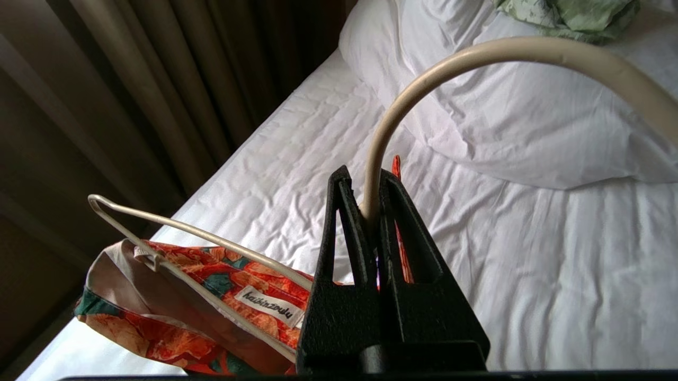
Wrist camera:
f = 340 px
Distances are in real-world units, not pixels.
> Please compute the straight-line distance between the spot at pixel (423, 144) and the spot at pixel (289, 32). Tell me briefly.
Best guess: 1.205 metres.
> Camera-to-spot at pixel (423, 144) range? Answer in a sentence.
I'd estimate 0.874 metres.
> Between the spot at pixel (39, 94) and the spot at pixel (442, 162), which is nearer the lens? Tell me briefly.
Going with the spot at pixel (442, 162).
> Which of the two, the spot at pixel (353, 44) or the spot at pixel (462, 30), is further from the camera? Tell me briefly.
the spot at pixel (353, 44)
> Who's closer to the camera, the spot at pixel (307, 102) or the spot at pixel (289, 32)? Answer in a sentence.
The spot at pixel (307, 102) is the nearer one.
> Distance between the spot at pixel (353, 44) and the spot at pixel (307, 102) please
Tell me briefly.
Best guess: 0.236 metres.
